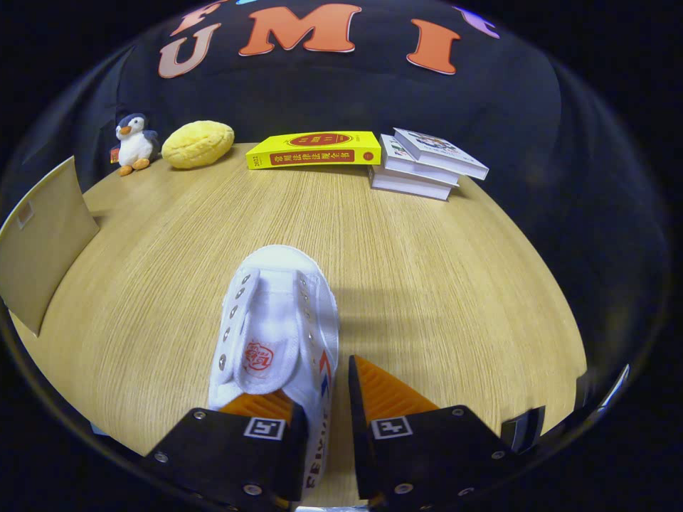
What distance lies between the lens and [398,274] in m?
0.249

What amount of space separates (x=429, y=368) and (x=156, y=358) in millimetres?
237

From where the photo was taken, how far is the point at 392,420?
0.065m

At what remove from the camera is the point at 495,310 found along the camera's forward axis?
0.733 ft

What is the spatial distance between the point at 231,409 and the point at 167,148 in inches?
21.48

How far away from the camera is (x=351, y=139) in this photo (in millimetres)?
427

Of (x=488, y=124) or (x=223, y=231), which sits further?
(x=488, y=124)

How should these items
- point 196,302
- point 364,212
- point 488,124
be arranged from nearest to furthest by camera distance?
point 196,302
point 364,212
point 488,124

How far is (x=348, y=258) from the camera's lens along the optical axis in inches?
10.17

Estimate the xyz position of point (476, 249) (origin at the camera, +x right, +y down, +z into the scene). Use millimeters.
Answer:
(199, -12, 305)

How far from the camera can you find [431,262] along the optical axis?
0.271 m

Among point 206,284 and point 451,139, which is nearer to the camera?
point 206,284

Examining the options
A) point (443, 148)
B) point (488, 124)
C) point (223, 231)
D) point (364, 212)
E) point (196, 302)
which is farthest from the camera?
point (488, 124)

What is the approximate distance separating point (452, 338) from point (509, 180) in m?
0.748

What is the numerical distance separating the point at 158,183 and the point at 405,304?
0.528 meters

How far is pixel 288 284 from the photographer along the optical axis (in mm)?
149

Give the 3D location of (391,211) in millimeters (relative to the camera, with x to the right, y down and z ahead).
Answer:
(77, -78, 346)

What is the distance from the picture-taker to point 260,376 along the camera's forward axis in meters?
0.095

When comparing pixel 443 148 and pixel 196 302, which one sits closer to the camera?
pixel 196 302

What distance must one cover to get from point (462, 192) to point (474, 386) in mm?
451

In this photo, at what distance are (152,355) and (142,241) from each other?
0.630 feet

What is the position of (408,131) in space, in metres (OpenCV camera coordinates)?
(0.184, -0.383, 0.524)

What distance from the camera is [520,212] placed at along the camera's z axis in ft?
2.221
